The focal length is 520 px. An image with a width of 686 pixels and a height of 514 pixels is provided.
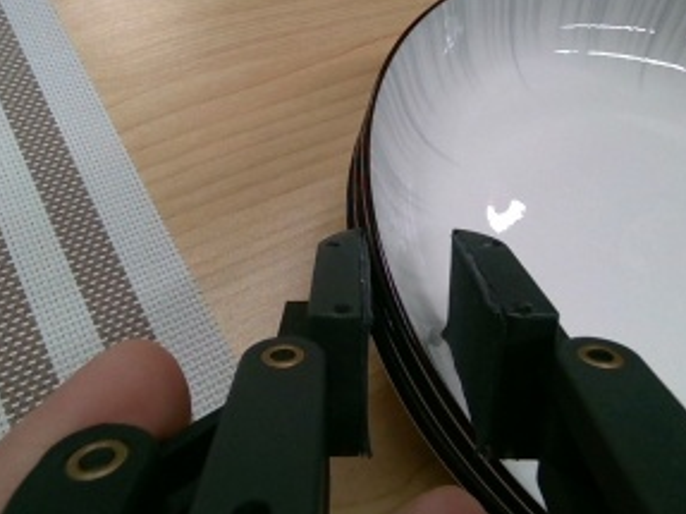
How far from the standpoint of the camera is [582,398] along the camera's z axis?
60 mm

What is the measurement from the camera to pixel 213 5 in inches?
7.70

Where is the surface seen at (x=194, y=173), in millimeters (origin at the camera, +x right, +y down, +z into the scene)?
(-44, -25, 158)

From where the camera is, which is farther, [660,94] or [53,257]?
[660,94]

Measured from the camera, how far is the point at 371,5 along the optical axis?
0.706 ft

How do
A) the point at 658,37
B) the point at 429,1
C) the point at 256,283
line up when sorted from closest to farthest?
1. the point at 256,283
2. the point at 658,37
3. the point at 429,1

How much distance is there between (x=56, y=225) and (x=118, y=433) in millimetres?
98

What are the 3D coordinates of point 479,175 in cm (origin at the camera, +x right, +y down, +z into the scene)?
(4.0, -2.4, 15.1)

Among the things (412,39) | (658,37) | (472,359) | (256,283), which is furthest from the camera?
(658,37)

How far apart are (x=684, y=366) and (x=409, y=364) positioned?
0.314ft

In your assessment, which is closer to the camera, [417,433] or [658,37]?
[417,433]

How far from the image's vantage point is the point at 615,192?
0.539 feet

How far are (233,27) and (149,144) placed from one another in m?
0.063

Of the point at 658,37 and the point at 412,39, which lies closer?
the point at 412,39

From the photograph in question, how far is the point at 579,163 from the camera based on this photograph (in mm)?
165

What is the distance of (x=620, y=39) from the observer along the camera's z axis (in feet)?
0.549

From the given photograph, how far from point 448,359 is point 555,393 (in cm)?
3.3

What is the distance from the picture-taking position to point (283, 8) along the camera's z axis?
20.3 centimetres

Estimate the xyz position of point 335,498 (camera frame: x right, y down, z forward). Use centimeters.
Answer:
(-0.2, 5.7, 12.2)

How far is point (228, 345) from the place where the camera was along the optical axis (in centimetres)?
13.4

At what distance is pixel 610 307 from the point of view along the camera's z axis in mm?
143

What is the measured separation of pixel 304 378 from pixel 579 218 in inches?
4.90

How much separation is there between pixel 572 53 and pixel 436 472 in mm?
139
